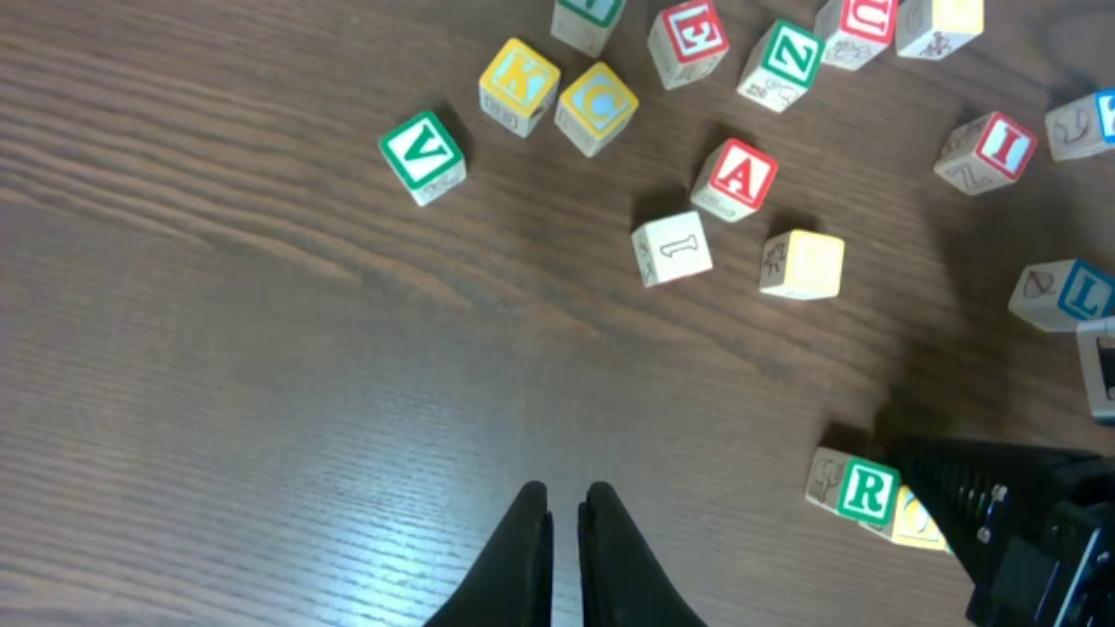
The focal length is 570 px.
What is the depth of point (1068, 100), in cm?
34.4
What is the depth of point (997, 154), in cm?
30.2
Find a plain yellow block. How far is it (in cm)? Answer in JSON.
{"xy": [802, 262], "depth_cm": 28.7}
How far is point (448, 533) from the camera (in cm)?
29.1
